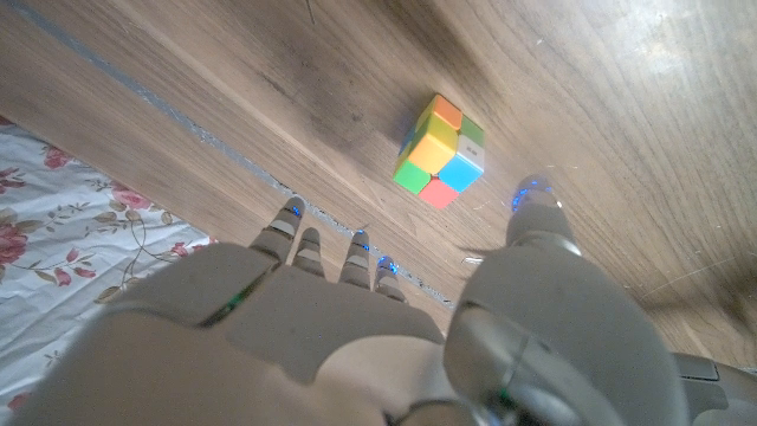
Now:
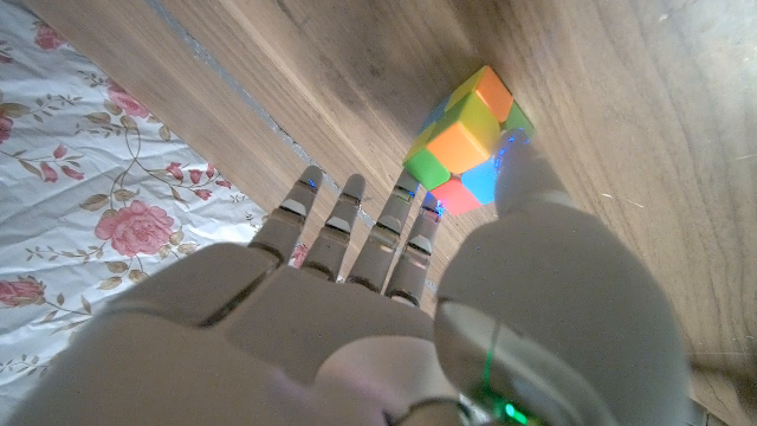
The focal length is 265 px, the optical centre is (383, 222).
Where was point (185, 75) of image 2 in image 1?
[190, 159]
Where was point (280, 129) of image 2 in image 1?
[280, 184]
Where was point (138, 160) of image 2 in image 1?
[145, 247]
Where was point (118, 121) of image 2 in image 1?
[124, 216]
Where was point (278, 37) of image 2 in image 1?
[275, 110]
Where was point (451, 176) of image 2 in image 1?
[431, 177]
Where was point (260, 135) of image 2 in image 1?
[262, 194]
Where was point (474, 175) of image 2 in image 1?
[449, 170]
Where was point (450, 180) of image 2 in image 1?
[430, 181]
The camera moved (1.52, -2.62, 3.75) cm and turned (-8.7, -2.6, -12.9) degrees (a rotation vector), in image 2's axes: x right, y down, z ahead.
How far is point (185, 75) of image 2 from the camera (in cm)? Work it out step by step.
In image 1: (190, 159)
Lens distortion: small, but non-square pixels can throw off triangulation
Depth ≈ 29.3 cm
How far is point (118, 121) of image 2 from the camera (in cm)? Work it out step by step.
In image 1: (124, 216)
Lens distortion: small, but non-square pixels can throw off triangulation
Depth ≈ 40.6 cm
